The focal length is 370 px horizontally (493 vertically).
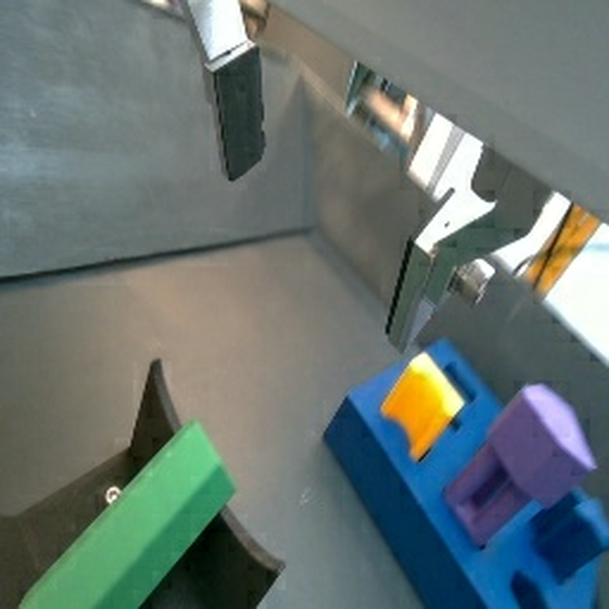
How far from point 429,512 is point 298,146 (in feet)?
1.523

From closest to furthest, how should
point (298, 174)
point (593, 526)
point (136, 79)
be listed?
point (593, 526) < point (136, 79) < point (298, 174)

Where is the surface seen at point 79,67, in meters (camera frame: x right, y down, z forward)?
(-0.208, -0.169, 0.350)

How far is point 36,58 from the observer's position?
1.060 ft

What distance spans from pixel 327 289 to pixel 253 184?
0.155m

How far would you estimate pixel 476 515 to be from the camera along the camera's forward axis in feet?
1.010

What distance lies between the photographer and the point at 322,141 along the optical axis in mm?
629

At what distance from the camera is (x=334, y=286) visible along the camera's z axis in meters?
0.559

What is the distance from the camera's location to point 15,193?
12.03 inches

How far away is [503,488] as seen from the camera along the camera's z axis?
0.290 metres

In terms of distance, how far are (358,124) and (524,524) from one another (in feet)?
1.529

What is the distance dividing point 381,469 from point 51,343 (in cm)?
28.3

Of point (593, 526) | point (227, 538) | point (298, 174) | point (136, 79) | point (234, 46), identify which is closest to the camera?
point (234, 46)

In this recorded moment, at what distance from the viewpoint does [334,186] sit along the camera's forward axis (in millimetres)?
625

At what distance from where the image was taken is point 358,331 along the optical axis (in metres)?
0.515

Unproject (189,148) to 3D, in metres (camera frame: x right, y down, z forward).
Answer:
(-0.130, -0.140, 0.443)

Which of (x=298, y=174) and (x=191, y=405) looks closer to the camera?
(x=191, y=405)

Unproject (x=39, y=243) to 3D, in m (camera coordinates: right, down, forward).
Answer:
(-0.223, -0.039, 0.317)

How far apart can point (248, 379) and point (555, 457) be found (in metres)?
0.254

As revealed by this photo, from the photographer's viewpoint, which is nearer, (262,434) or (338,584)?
(338,584)

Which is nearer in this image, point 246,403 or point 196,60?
point 246,403

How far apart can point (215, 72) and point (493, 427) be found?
27.4 cm

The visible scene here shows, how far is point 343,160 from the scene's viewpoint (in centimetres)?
61.4
